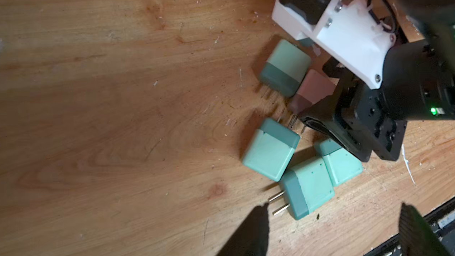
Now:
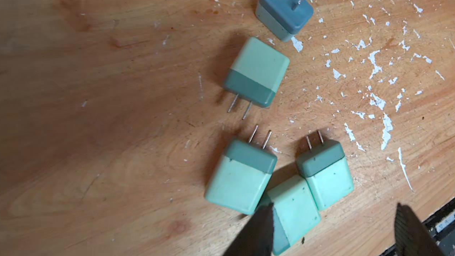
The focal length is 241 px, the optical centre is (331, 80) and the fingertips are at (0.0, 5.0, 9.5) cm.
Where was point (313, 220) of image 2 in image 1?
[328, 192]
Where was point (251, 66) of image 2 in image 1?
[282, 60]
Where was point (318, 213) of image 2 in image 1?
[332, 187]
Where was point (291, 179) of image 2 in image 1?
[309, 159]
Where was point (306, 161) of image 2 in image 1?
[323, 142]
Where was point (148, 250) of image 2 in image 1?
[192, 206]
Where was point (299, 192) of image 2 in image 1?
[317, 167]
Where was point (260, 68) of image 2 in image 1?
[289, 63]
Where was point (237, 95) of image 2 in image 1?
[269, 86]
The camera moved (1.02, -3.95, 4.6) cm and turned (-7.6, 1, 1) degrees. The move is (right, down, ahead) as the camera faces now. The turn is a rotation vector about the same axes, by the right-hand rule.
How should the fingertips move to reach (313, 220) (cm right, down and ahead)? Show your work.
Same point in image 1: (328, 192)
Lens distortion: small
Corrected for the turn = (328, 192) rotated by (7.6, -1, -1) degrees = (326, 155)
Shift in y = 155 − 220 = -65 px
Pixels from centre = 155 − 80 = 75 px
Depth = (focal length × move down − pixels from centre × move ahead) ÷ shift = (241 × (-3.95) − 75 × 4.6) ÷ (-65) = (-951.95 − 345) ÷ (-65) = -1296.95 ÷ (-65) = 20.0 cm
Right of the camera ≈ -1.5 cm
Down from the camera ≈ 10.9 cm
Offset = (right, down, depth) − fingertips = (-1.5, 10.9, 20.0) − (0.0, 5.0, 9.5) = (-1.5, 5.9, 10.5) cm
Between the fingers? no
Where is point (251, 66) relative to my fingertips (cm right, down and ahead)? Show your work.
Same point in image 1: (282, 60)
Lens distortion: small
Corrected for the turn = (282, 60) rotated by (7.6, -1, -1) degrees = (276, 28)
Shift in y = 28 − 66 = -38 px
Pixels from centre = 28 − 80 = -52 px
Depth = (focal length × move down − pixels from centre × move ahead) ÷ shift = (241 × (-3.95) − (-52) × 4.6) ÷ (-38) = (-951.95 − (-239.2)) ÷ (-38) = -712.75 ÷ (-38) = 18.8 cm
Right of the camera = (x − centre x) × depth ÷ focal length = (251 − 331) × 18.8 ÷ 241 = -6.2 cm
Down from the camera = (y − centre y) × depth ÷ focal length = (66 − 80) × 18.8 ÷ 241 = -1.1 cm
Offset = (right, down, depth) − fingertips = (-6.2, -1.1, 18.8) − (0.0, 5.0, 9.5) = (-6.2, -6.1, 9.3) cm
Between the fingers? no
